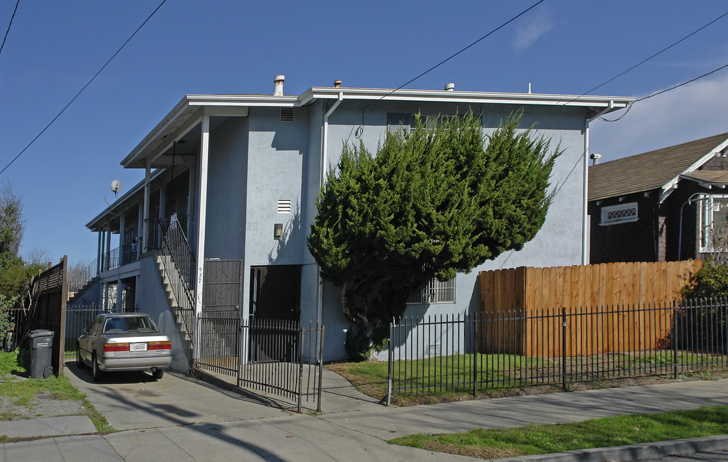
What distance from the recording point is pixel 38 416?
924 centimetres

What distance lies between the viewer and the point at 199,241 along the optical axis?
14789 mm

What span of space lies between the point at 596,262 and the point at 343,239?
11.9m

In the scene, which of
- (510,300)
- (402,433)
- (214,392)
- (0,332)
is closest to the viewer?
(402,433)

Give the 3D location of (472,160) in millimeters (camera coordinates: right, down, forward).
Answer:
(2275, -1470, 13125)

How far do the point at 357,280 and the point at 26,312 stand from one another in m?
10.7

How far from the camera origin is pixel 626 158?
23938 millimetres

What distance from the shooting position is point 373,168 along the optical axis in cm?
1295

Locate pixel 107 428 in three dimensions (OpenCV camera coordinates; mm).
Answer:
(-3527, 2715, 8633)

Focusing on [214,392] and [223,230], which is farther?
[223,230]

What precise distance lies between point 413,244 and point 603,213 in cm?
1100

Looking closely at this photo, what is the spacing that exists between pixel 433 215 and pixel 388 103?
423 cm

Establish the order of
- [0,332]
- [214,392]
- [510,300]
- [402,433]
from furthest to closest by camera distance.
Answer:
1. [0,332]
2. [510,300]
3. [214,392]
4. [402,433]

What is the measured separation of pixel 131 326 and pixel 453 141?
7959 mm

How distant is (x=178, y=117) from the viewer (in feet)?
52.5

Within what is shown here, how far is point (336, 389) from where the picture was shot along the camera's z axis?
37.3ft

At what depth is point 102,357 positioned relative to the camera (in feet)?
41.5

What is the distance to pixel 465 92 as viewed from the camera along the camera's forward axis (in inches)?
598

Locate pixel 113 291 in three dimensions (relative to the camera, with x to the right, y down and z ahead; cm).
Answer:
(-1596, 387, 4006)

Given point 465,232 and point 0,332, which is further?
point 0,332

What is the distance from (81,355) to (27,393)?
4303 mm

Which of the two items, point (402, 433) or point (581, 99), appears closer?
point (402, 433)

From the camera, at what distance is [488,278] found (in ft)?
51.0
